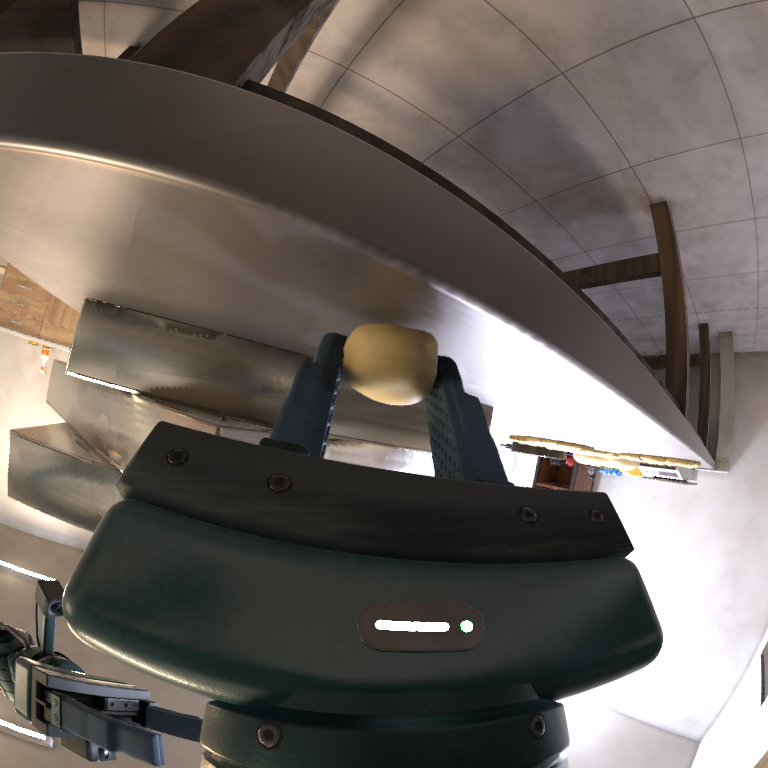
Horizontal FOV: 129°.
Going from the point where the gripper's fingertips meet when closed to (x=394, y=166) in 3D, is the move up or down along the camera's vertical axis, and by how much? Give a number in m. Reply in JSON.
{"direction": "up", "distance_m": 0.060}

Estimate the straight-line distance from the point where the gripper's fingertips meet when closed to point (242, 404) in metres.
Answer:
0.160

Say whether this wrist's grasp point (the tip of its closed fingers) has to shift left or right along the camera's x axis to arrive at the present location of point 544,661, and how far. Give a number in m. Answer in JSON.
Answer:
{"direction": "right", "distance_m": 0.024}

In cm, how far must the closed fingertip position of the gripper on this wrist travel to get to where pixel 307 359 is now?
14.9

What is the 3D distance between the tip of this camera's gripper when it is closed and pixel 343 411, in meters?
0.155

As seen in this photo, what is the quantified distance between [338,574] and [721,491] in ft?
9.118

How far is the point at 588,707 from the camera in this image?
1.458 m

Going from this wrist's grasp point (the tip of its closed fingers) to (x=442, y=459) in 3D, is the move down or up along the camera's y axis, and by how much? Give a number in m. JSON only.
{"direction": "down", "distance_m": 0.034}

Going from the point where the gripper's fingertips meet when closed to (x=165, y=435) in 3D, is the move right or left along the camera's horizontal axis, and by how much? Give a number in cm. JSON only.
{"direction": "left", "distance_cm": 4.5}

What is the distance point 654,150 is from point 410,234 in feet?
3.723

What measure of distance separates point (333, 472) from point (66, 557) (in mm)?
3968

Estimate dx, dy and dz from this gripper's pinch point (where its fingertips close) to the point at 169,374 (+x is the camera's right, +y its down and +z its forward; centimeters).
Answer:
(-17.1, 0.2, 8.0)

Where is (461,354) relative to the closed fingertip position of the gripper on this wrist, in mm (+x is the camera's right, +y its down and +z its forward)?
(41, -7, 28)

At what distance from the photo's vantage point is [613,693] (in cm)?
143.8

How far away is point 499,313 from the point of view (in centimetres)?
11.8

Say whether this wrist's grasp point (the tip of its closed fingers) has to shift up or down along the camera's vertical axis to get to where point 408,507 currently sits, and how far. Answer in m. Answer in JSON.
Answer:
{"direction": "down", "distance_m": 0.032}

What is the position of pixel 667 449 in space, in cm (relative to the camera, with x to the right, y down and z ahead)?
(58.3, 13.5, 52.2)

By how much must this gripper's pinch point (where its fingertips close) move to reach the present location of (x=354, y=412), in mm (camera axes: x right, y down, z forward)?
(-28, 35, 151)

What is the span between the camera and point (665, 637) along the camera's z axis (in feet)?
4.450

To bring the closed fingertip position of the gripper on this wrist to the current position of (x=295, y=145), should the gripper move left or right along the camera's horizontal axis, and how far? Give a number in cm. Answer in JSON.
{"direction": "left", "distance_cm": 2.6}
